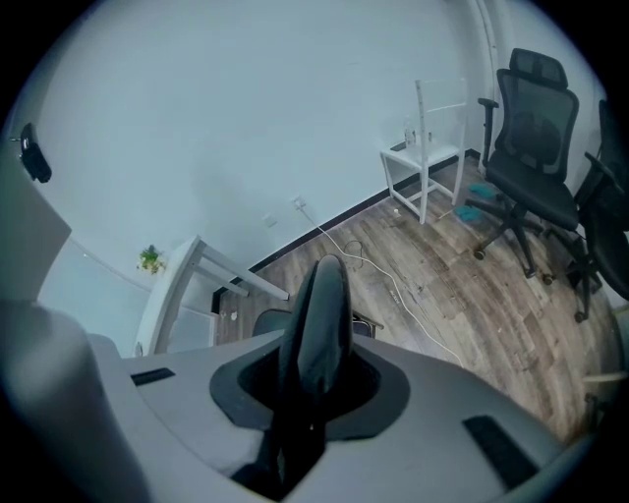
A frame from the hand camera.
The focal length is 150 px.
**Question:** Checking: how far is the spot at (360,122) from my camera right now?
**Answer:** ~0.725 meters

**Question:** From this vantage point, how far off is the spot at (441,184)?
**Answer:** ~0.992 meters

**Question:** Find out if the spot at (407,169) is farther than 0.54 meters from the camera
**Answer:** yep

